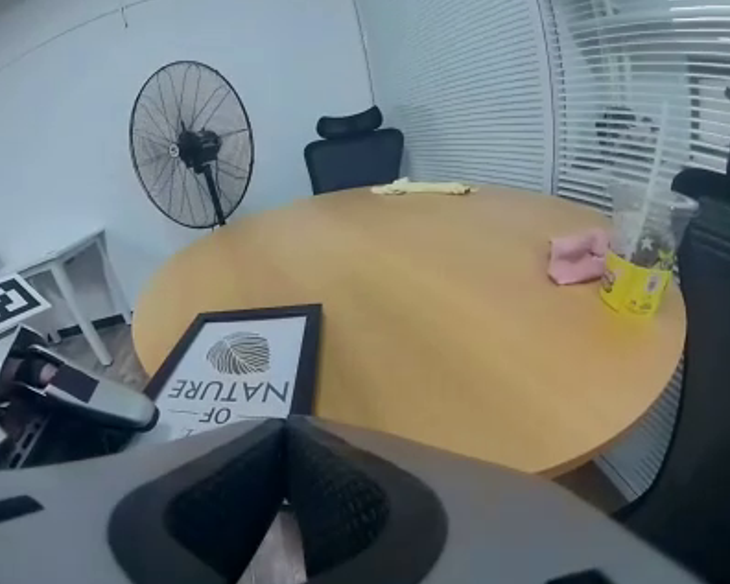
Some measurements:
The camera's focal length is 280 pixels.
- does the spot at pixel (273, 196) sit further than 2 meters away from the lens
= no
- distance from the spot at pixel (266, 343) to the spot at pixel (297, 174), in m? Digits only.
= 1.583
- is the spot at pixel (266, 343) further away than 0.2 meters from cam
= yes
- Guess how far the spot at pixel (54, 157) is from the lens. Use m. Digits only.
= 0.972
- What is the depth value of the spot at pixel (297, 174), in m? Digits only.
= 1.596
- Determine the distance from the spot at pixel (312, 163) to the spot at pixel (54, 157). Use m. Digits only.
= 1.755
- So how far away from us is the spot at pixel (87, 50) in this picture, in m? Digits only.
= 0.803
